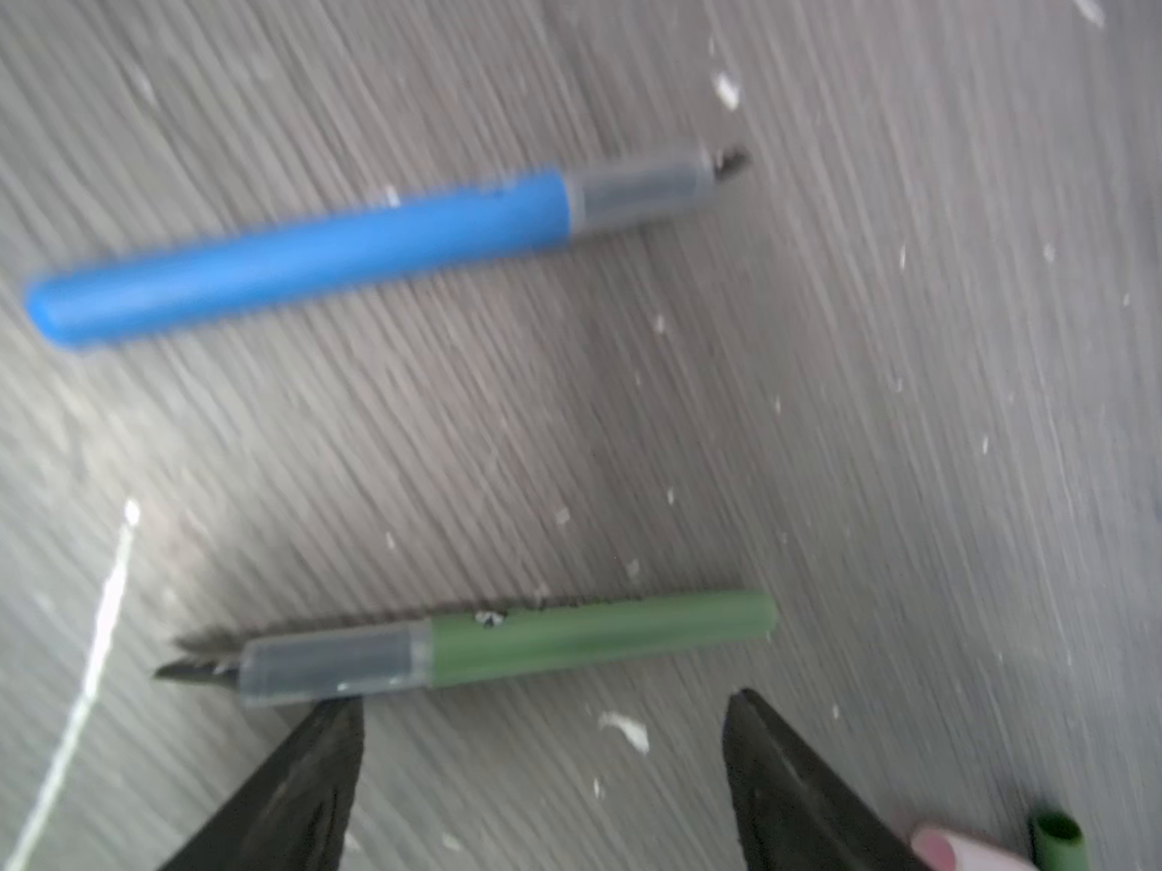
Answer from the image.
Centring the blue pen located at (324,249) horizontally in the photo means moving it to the right.
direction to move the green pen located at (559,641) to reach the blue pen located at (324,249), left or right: left
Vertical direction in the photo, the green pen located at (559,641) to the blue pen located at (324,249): up.
